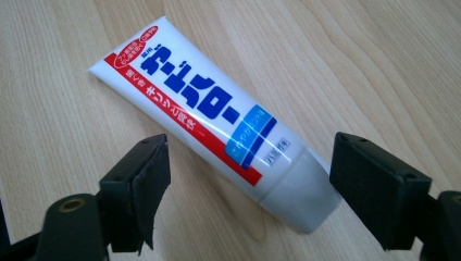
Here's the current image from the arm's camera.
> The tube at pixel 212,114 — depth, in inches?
4.6 inches
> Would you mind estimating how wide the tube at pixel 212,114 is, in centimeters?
3.9 centimeters
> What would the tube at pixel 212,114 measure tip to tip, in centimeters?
14.6 centimeters
